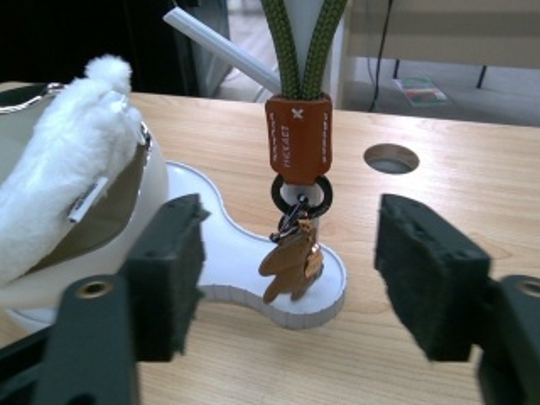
Work out how far the keychain at 297,140 is from the camera's viewpoint.
A: 0.5 feet
B: 0.9 feet
C: 1.9 feet
D: 3.7 feet
A
Does the white stand at 230,253 lie beyond 0.41 feet of the camera?
A: Yes
B: No
A
Is the spot at pixel 415,54 nearer the camera than the spot at pixel 498,108 is?
A: No
B: Yes
B
